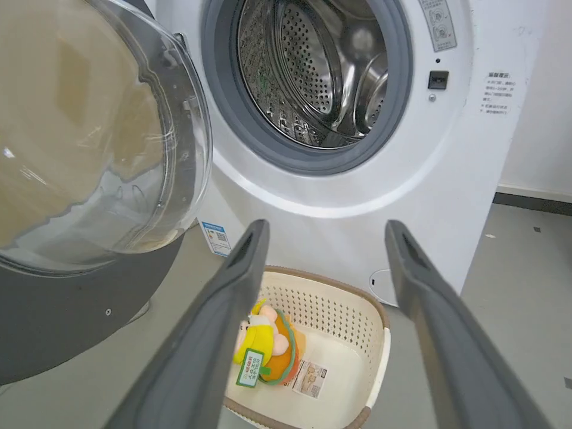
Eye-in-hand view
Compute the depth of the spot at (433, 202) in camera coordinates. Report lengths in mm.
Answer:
418 mm.
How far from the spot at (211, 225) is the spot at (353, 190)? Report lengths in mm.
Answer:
394 mm.
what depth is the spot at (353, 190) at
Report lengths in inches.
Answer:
19.5 in.
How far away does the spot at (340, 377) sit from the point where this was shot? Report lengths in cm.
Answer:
53.3 cm.
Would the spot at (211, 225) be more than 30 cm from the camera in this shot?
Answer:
Yes.
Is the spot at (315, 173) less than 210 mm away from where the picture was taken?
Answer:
No.
